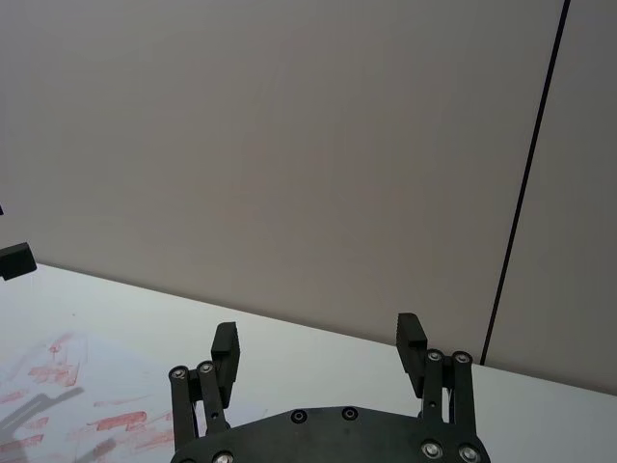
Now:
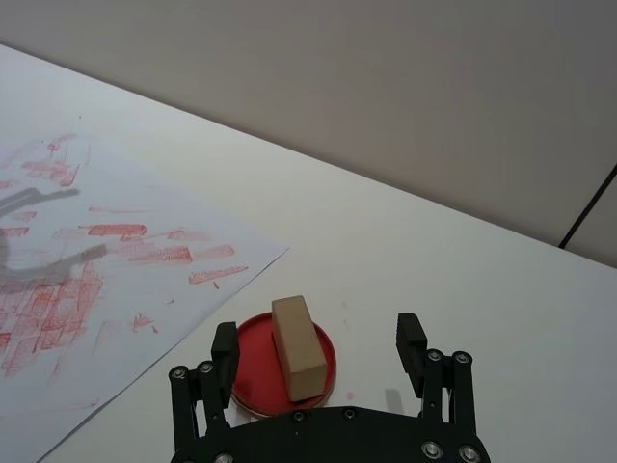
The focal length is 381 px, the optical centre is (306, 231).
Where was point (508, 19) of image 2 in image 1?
[394, 217]
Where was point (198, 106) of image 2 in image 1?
[174, 287]
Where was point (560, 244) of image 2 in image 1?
[481, 360]
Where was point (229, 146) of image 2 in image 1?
[206, 320]
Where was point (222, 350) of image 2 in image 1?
on the gripper
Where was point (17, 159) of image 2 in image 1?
[24, 367]
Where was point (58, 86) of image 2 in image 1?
[51, 288]
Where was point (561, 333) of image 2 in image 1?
[493, 442]
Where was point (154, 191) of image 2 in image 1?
[148, 376]
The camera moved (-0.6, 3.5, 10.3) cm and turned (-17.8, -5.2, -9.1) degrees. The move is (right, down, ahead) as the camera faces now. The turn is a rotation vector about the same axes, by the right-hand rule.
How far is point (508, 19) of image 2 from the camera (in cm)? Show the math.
In image 1: (394, 217)
Lens distortion: small
With the camera's turn undone = (394, 217) rotated by (17.8, 5.2, 9.1) degrees = (449, 110)
Parallax in y = 110 - 19 = 91 px
Pixels from centre = 110 - 231 = -121 px
Depth = (focal length * move down - pixels from centre * move ahead) / parallax = (381 * 3.5 - (-121) * 10.3) / 91 = (1333.5 - (-1246.3)) / 91 = 2579.8 / 91 = 28.3 cm
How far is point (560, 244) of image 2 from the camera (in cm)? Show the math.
In image 1: (481, 360)
Lens distortion: small
With the camera's turn undone = (481, 360) rotated by (17.8, 5.2, 9.1) degrees = (498, 268)
Parallax in x = 498 - 560 = -62 px
Pixels from centre = 498 - 306 = 192 px
Depth = (focal length * move right - pixels from centre * move ahead) / parallax = (381 * (-0.6) - 192 * 10.3) / (-62) = (-228.6 - 1977.6) / (-62) = -2206.2 / (-62) = 35.6 cm
